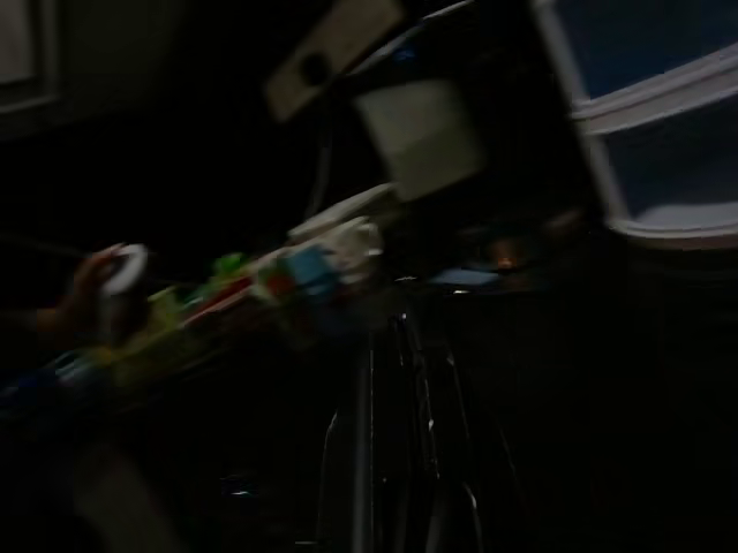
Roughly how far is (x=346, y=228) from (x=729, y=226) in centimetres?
41.6

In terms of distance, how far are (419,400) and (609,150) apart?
33.5cm

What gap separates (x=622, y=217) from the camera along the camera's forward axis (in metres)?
0.359

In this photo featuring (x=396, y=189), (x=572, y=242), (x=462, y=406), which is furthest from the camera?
(x=396, y=189)

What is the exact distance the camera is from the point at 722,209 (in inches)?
11.70

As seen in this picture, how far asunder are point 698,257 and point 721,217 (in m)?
0.034

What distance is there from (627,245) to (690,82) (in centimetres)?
14.8

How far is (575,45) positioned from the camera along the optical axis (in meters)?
0.328

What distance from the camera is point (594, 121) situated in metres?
0.332

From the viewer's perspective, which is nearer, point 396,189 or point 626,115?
point 626,115

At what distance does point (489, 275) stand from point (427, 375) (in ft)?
1.261

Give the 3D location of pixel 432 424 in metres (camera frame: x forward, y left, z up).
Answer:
(0.072, -0.010, -0.023)

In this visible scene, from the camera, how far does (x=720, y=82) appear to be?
0.833 ft

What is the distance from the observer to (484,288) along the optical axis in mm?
431

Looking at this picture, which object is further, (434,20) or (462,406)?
(434,20)

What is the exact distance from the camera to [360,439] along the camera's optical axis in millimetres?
70

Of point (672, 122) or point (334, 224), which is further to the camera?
point (334, 224)

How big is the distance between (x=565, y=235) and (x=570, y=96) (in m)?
0.140

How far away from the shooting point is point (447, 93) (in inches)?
20.69

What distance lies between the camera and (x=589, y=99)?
33.1cm

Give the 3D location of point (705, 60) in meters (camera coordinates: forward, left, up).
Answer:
(0.254, -0.189, 0.121)

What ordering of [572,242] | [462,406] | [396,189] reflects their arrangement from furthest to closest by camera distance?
1. [396,189]
2. [572,242]
3. [462,406]

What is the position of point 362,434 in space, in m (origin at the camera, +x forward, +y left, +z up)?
(0.071, 0.000, -0.024)
